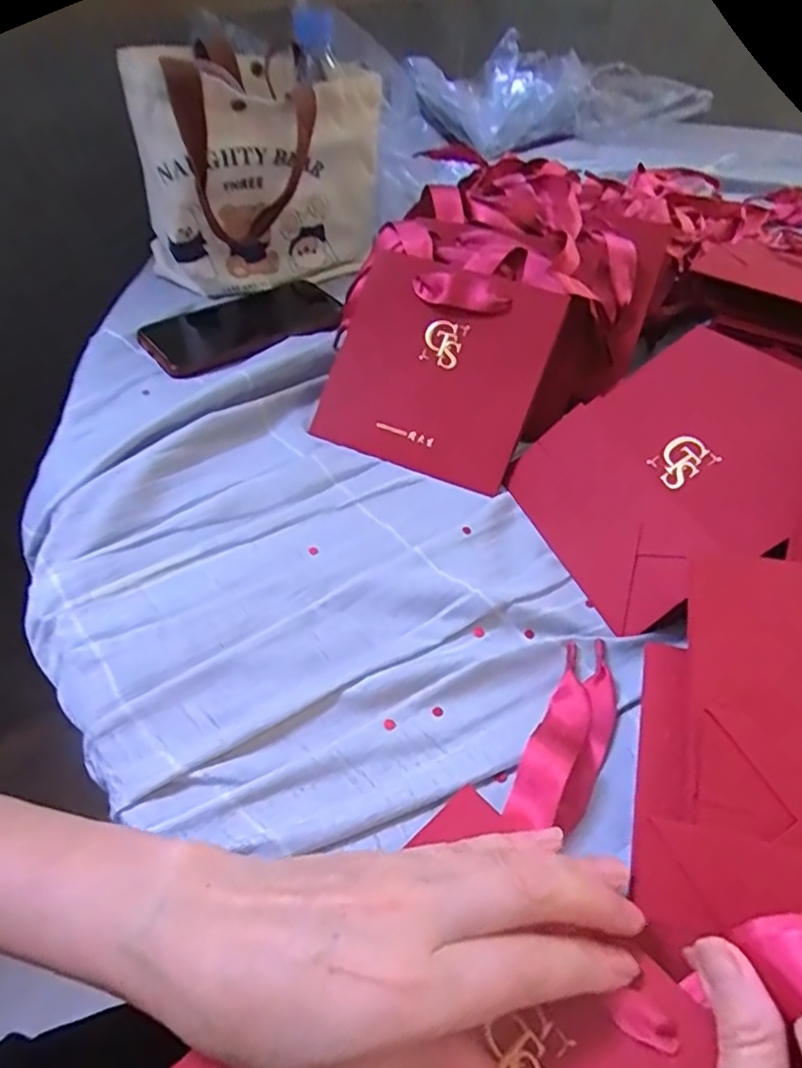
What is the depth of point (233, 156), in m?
0.500
